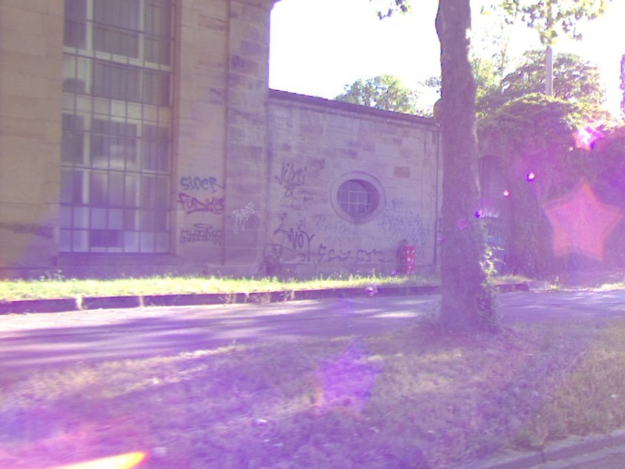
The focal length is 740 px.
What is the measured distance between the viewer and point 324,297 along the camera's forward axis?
14974 millimetres

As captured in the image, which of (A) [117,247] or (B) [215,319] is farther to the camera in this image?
(A) [117,247]

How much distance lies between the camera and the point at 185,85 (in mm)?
17228

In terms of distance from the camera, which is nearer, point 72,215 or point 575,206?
point 72,215

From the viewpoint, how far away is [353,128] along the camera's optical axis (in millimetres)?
20133

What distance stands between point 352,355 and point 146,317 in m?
5.02

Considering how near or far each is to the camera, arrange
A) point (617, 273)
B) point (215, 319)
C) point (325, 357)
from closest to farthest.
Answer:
point (325, 357) < point (215, 319) < point (617, 273)

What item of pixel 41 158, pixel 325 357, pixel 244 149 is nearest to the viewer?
pixel 325 357

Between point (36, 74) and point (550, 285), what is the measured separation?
1316 cm

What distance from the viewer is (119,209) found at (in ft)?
54.9

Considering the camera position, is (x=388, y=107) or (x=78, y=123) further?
(x=388, y=107)

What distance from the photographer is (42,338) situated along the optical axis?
385 inches

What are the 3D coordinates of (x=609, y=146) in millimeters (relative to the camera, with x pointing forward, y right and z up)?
(25518, 10703, 3080)

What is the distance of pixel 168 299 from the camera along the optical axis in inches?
520

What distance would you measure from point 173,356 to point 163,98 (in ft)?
33.9

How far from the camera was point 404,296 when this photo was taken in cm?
1589

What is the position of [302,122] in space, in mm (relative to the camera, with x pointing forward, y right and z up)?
(19126, -209, 2763)

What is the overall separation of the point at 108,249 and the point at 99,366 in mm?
9396

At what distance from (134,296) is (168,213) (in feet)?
16.0

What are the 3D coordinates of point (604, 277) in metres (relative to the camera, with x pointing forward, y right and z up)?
(23.31, 9.65, -1.37)

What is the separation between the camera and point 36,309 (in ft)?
39.4

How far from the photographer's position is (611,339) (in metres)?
9.05

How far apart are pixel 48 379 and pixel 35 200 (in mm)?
9063
